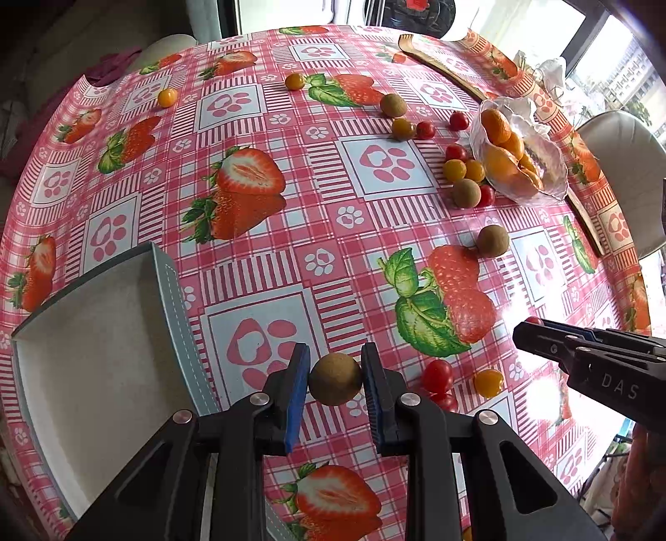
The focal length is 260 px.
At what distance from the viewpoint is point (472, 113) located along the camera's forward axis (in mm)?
248

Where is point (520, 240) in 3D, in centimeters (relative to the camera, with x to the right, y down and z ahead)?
(17.6, -4.2, 19.7)

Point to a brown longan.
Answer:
(335,379)

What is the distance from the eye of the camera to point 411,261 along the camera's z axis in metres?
0.176

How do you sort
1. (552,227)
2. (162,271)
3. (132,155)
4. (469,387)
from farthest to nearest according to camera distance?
(552,227), (132,155), (469,387), (162,271)

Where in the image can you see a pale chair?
(620, 167)

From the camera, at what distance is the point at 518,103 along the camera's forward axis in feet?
0.710

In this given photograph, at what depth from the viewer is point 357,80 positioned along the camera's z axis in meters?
0.237

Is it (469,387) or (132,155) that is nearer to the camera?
(469,387)

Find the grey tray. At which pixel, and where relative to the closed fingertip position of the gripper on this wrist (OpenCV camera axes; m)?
[169,291], offset (-0.095, -0.030, -0.005)

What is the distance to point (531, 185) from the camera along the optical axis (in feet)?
0.521

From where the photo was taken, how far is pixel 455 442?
6.1cm

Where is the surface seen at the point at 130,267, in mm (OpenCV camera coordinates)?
(-134, -11, 128)

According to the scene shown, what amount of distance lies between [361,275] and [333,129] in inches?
5.56

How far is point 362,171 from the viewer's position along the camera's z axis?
19.4cm

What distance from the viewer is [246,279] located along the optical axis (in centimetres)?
15.9

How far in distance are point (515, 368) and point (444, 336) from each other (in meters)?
0.078

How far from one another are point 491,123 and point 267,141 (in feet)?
0.691

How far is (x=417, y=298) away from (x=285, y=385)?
11.6 centimetres

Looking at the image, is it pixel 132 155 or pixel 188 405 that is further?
pixel 132 155
